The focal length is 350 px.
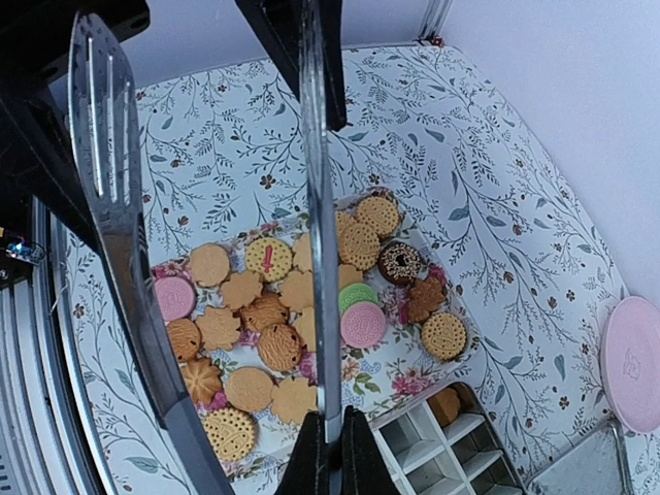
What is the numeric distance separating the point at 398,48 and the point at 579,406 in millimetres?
625

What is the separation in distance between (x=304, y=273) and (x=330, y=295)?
249mm

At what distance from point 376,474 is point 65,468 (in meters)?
0.352

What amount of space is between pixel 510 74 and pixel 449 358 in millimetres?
499

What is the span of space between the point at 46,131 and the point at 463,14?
710mm

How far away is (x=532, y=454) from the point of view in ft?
0.967

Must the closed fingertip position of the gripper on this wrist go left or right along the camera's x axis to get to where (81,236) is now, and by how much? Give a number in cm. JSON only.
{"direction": "left", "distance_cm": 7.3}

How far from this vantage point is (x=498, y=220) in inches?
16.53

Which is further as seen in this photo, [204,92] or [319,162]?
[204,92]

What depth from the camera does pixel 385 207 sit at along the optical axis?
381mm

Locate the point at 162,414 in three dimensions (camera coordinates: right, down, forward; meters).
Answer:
(-0.043, 0.043, 0.076)

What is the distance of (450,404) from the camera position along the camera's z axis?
11.35 inches

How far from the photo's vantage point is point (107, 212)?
0.075m

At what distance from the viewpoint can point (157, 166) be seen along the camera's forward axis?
378 millimetres

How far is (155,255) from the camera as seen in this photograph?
0.332 m

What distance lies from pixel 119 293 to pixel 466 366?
13.39 inches

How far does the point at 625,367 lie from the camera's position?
1.142 feet

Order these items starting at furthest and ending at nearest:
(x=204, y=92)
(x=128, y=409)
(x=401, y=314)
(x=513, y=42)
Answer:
1. (x=513, y=42)
2. (x=204, y=92)
3. (x=401, y=314)
4. (x=128, y=409)

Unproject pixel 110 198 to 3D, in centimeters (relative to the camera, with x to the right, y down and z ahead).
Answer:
(-5.6, -1.2, 7.7)

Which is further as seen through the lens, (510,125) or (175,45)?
(510,125)

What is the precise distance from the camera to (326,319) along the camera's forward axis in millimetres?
83

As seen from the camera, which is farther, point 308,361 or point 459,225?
point 459,225

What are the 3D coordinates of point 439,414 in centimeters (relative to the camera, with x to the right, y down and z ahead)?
(10.0, 15.5, 28.8)

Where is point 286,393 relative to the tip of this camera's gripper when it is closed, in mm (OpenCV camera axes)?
(-40, 74, 187)

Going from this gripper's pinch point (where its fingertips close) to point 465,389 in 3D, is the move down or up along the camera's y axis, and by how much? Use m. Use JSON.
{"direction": "down", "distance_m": 0.072}

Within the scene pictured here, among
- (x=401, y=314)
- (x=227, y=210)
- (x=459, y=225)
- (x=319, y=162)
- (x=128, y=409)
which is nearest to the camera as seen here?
(x=319, y=162)

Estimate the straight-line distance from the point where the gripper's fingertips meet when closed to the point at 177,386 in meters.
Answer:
0.046
